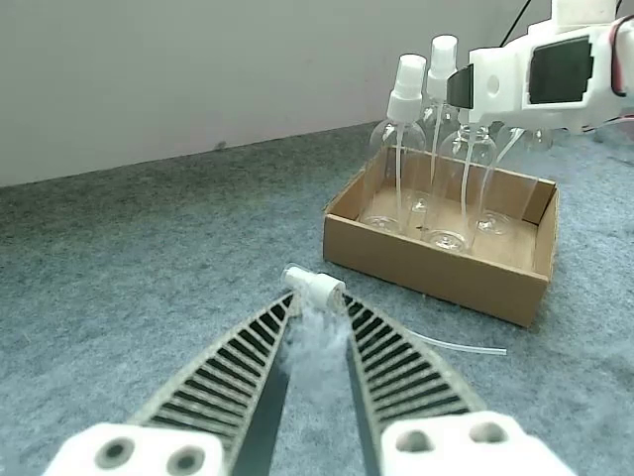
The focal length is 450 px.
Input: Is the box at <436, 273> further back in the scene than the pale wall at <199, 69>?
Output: no
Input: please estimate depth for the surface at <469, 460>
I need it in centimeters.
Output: Somewhere near 7.1cm.
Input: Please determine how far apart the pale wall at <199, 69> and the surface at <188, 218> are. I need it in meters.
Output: Best guess: 0.159m.
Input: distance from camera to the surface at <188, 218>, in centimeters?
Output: It's roughly 37.8cm from the lens.
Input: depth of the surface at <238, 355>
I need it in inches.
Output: Estimated at 4.1in.
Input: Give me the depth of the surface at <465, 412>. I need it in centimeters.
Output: 8.4cm, roughly.
